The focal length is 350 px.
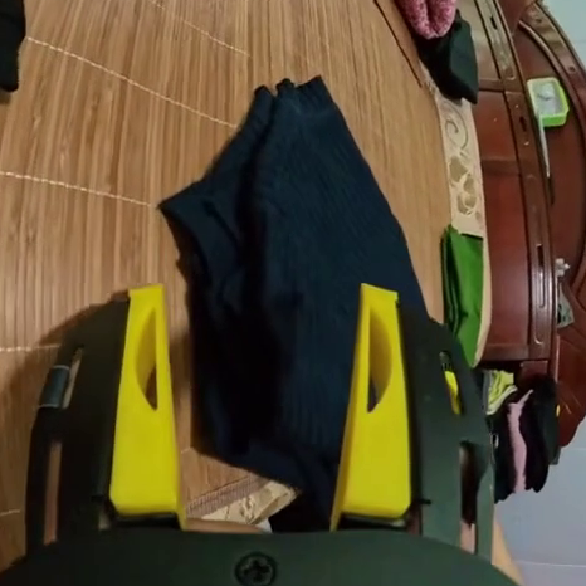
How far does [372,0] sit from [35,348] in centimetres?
89.6

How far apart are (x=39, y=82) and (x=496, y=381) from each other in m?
1.442

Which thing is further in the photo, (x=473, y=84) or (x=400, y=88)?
(x=473, y=84)

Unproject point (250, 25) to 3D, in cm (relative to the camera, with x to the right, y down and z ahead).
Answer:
(-3.4, -25.6, 28.3)

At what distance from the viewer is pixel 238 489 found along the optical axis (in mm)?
251

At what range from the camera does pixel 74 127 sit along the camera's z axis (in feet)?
0.504

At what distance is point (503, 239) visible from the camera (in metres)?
1.262

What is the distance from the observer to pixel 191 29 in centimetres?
22.5

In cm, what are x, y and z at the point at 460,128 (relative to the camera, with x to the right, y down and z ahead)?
(66.8, -63.2, 123.1)

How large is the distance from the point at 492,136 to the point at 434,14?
1.963 ft

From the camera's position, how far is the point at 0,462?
114mm

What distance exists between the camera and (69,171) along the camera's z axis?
15.3 cm

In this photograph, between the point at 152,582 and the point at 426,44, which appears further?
the point at 426,44

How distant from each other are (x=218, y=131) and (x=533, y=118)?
5.278ft

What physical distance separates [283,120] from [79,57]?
0.165 meters

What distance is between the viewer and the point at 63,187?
0.150m

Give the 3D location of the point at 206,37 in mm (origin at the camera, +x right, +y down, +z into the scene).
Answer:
(-64, -207, 237)

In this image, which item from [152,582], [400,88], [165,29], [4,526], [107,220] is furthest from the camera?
[400,88]

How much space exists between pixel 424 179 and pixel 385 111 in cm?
28.9

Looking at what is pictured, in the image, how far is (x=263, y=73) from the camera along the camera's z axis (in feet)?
0.972

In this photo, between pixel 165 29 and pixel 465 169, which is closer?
pixel 165 29

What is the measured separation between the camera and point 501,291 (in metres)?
1.261

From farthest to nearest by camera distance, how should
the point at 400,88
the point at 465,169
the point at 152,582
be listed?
1. the point at 465,169
2. the point at 400,88
3. the point at 152,582
